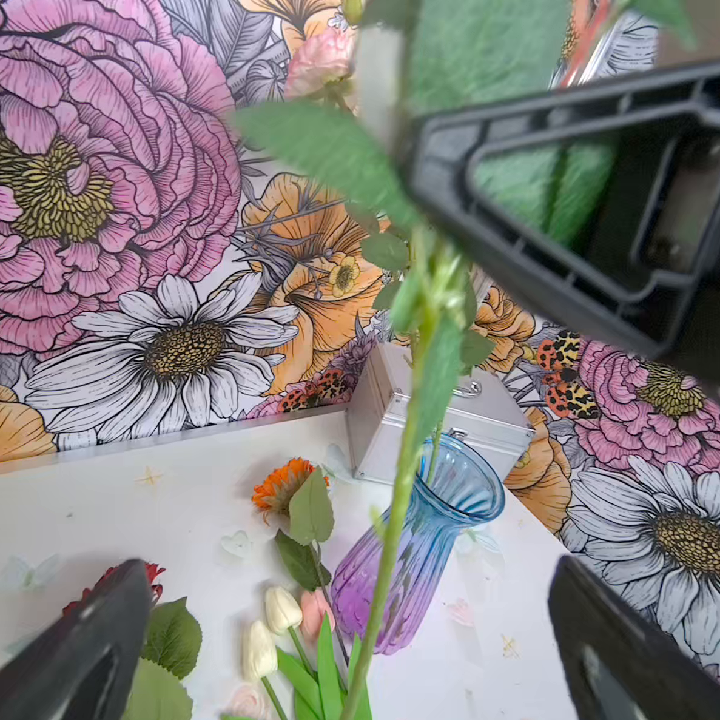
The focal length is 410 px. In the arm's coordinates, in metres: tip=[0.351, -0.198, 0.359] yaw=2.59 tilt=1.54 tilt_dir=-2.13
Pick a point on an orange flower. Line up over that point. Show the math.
Orange flower: pixel (284, 481)
Spot straight below the gripper: below the picture
Error right in the picture ≈ 0.018 m
Error up in the picture ≈ 0.315 m
Picture right, in the arm's axes = (cos(yaw), sin(yaw)) = (cos(2.59), sin(2.59)) = (-0.852, 0.524)
Picture up, in the arm's axes = (-sin(yaw), cos(yaw)) = (-0.524, -0.852)
Move = error right × picture right + error up × picture up = 0.018 × (-0.852, 0.524) + 0.315 × (-0.524, -0.852) = (-0.180, -0.259) m
Goal = tip + move = (0.351, -0.198) + (-0.180, -0.259) = (0.171, -0.457) m
Length of the move = √((-0.180)² + (-0.259)²) = 0.315 m
Lined up already (within 0.02 m)? 0.315 ≥ 0.02, so no
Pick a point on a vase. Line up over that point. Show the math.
Vase: pixel (446, 509)
Spot straight below the gripper: below the picture
Error right in the picture ≈ 0.138 m
Error up in the picture ≈ 0.185 m
Picture right, in the arm's axes = (cos(yaw), sin(yaw)) = (cos(2.59), sin(2.59)) = (-0.852, 0.524)
Picture up, in the arm's axes = (-sin(yaw), cos(yaw)) = (-0.524, -0.852)
Move = error right × picture right + error up × picture up = 0.138 × (-0.852, 0.524) + 0.185 × (-0.524, -0.852) = (-0.215, -0.085) m
Goal = tip + move = (0.351, -0.198) + (-0.215, -0.085) = (0.136, -0.283) m
Length of the move = √((-0.215)² + (-0.085)²) = 0.231 m
Lined up already (within 0.02 m)? 0.231 ≥ 0.02, so no
